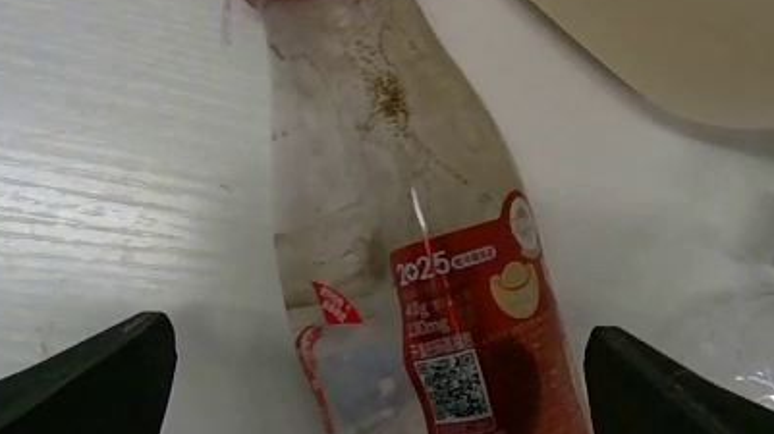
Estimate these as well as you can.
Along where the gripper points, the separation between its tips and the bottle @ column 415, row 286 is 0.9 cm.
Centering the tool tip on the bottle @ column 415, row 286 calls for a sideways translation of 0.8 cm to the right.
